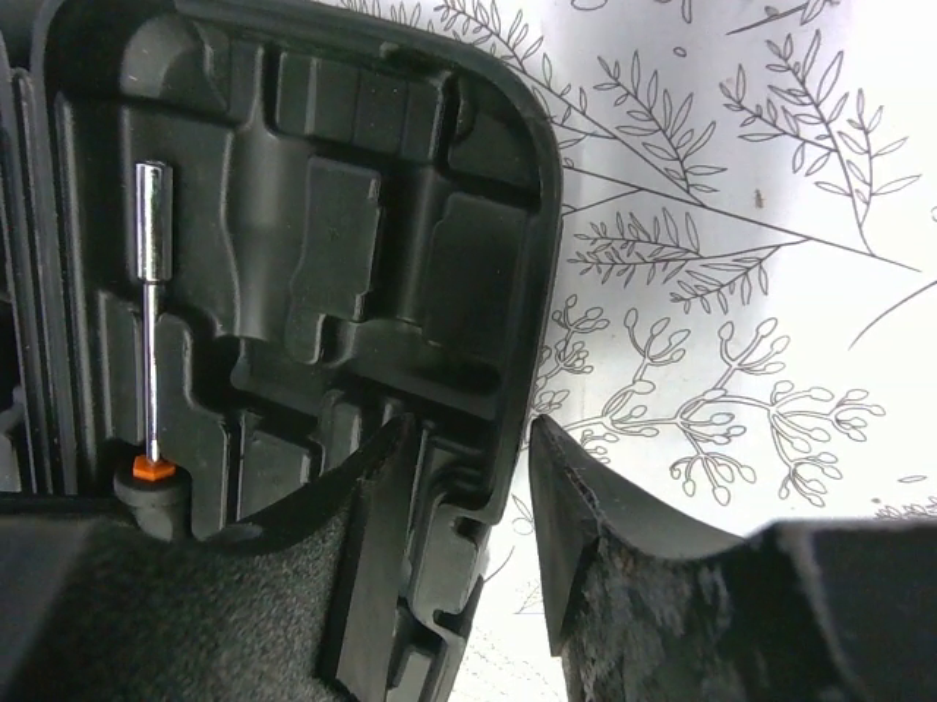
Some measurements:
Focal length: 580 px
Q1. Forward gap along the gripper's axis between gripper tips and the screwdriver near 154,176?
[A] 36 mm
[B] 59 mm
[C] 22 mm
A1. B

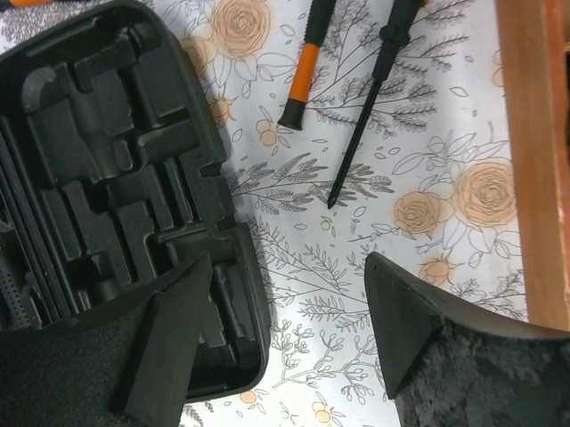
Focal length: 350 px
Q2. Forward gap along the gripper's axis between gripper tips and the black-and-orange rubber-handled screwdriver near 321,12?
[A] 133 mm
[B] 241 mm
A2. A

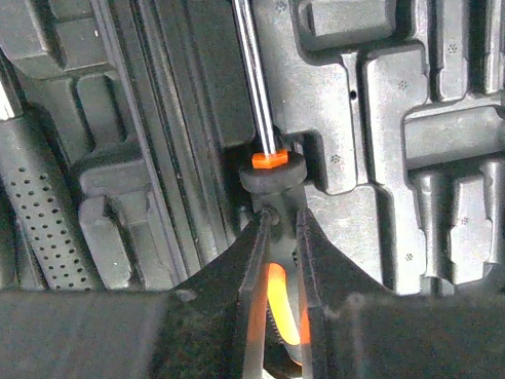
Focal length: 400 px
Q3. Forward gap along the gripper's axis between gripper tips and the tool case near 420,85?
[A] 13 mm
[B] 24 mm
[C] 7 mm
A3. B

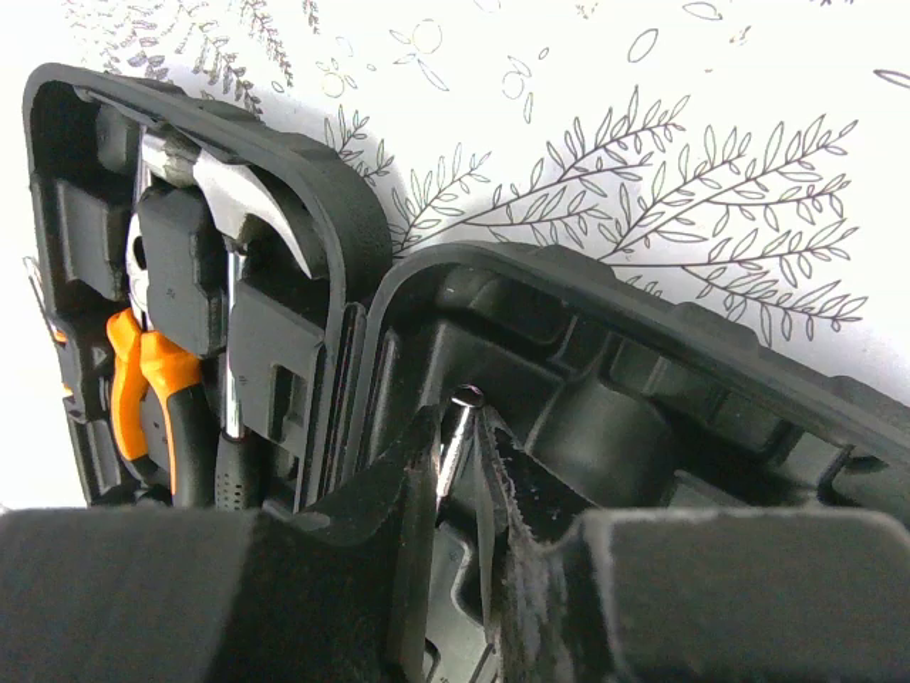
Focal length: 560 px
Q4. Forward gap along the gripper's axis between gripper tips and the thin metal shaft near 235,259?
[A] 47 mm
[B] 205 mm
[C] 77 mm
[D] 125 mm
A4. A

